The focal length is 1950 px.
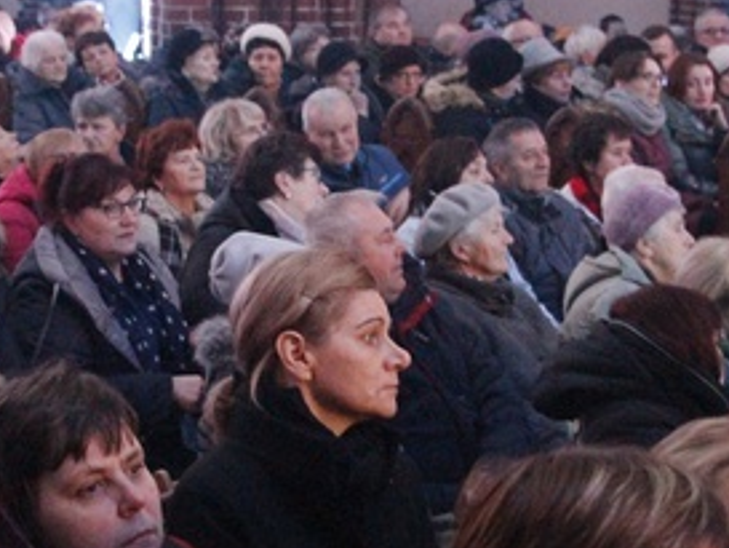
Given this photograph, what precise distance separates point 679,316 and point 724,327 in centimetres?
67

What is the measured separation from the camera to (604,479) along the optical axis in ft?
7.92

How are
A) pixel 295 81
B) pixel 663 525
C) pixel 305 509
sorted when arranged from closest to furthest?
pixel 663 525 < pixel 305 509 < pixel 295 81

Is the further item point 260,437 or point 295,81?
point 295,81

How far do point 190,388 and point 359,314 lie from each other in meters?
1.81

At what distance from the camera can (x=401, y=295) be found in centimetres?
536

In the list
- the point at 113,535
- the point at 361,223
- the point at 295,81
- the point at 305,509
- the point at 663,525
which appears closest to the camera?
the point at 663,525

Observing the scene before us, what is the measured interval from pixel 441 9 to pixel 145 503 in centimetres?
2040

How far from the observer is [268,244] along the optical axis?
6.00 metres

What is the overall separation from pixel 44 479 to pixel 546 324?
139 inches

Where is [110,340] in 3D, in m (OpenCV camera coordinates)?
(-0.76, 0.20, 5.84)

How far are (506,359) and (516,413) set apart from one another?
0.84ft

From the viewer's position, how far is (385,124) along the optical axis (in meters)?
10.1

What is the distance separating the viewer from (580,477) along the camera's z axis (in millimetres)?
2420

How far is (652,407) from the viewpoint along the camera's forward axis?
178 inches

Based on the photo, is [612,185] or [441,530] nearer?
[441,530]

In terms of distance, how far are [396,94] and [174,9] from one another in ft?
6.39

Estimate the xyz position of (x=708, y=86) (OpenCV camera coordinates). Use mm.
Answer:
(1987, -1074, 11314)

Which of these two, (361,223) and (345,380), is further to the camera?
(361,223)

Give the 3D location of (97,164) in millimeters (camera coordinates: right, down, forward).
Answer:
(-800, -326, 5867)

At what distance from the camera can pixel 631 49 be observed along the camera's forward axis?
10737 mm

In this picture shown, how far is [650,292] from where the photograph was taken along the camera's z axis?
15.5 ft

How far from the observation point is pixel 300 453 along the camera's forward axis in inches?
145
